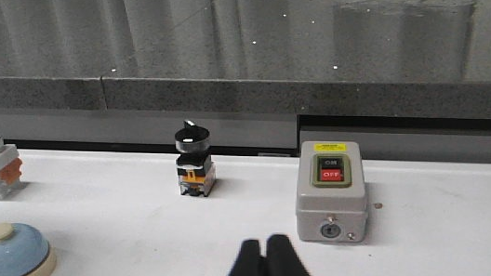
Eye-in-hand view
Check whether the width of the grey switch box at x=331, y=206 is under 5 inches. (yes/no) Yes.
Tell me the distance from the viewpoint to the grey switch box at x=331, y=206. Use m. The grey switch box at x=331, y=206 sits about 0.377 metres away.
